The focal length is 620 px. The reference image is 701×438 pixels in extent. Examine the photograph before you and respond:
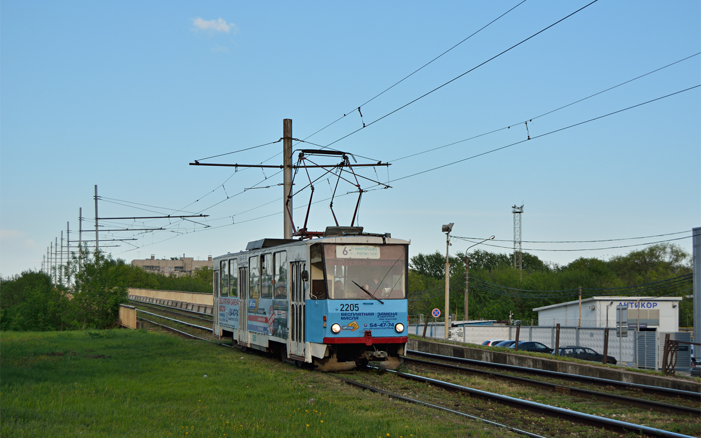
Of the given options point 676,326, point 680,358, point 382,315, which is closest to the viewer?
point 382,315

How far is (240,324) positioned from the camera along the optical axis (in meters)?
20.0

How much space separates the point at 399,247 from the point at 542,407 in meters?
5.88

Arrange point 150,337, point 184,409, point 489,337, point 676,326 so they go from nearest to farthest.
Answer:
point 184,409, point 150,337, point 489,337, point 676,326

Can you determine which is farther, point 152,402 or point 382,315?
point 382,315

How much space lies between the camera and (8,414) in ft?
27.8

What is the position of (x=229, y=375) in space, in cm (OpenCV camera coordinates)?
(-256, 332, 1316)

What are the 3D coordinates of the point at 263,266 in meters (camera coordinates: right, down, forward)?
(-2.49, 1.34, 17.66)

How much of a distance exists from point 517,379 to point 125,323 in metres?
27.4

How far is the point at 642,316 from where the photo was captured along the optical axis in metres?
51.0

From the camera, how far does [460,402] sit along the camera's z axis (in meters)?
10.9

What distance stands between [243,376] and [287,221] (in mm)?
12467

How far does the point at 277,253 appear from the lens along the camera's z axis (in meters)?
16.5

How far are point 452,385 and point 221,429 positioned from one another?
18.3ft

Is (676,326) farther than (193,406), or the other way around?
(676,326)

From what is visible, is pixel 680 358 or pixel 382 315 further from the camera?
pixel 680 358

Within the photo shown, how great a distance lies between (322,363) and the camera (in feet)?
48.2

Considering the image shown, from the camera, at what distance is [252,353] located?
19875 mm

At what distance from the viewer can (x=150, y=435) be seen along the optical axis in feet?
24.6

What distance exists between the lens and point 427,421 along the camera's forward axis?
8773 mm

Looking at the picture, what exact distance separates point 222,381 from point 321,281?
3.24 metres

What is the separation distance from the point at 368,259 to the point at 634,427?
730 centimetres

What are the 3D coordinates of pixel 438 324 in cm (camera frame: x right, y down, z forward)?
(659, 795, 4650)
